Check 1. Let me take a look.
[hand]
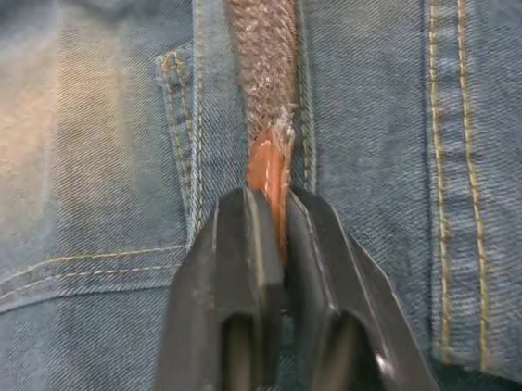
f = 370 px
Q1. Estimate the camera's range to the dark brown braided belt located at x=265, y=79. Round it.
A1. Roughly 4 inches.

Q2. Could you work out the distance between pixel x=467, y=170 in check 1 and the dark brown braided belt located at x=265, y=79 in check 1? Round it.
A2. Estimated: 2 inches.

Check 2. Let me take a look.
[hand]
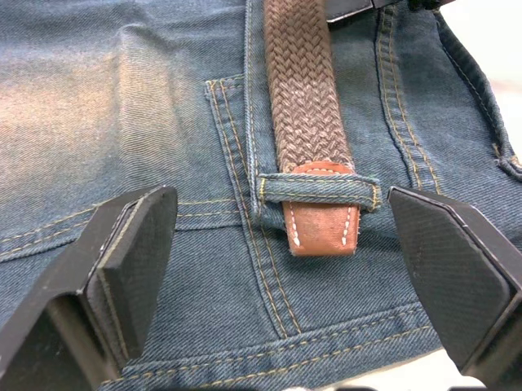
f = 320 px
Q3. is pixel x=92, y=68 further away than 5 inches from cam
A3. Yep

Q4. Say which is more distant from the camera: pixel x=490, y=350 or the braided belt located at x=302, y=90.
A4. The braided belt located at x=302, y=90, I'd say.

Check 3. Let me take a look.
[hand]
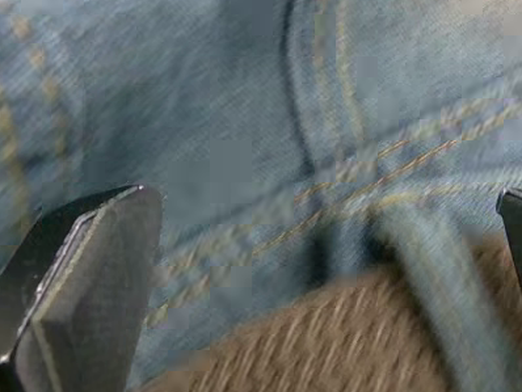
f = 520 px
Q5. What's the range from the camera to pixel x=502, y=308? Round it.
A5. Around 4 inches.

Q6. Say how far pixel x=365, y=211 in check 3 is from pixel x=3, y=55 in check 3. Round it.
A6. Approximately 3 inches.

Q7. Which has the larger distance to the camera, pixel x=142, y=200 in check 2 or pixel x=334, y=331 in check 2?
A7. The farther one is pixel x=334, y=331 in check 2.

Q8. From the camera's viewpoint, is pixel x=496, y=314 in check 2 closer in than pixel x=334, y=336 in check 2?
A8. Yep

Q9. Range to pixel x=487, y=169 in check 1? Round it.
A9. Looks like 3 inches.

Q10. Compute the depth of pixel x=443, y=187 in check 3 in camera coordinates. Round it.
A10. Its depth is about 4 inches.

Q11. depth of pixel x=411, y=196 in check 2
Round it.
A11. Depth: 4 inches.

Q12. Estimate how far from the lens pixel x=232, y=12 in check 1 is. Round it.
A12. It's 4 inches away.

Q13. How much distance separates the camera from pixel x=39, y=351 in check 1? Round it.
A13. Roughly 5 inches.

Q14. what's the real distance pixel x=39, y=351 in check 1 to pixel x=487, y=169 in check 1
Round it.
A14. I get 6 inches.

